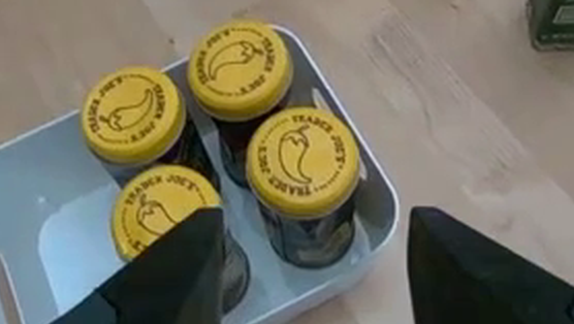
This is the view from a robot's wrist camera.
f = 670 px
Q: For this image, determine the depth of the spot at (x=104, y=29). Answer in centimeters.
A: about 46.3 cm
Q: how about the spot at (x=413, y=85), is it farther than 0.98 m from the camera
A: no
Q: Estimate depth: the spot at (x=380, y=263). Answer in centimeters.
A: about 38.7 cm
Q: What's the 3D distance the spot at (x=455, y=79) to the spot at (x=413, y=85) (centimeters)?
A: about 2.6 cm
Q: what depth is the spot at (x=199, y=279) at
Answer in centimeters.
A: about 7.9 cm
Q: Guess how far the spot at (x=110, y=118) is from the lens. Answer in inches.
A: about 12.1 in
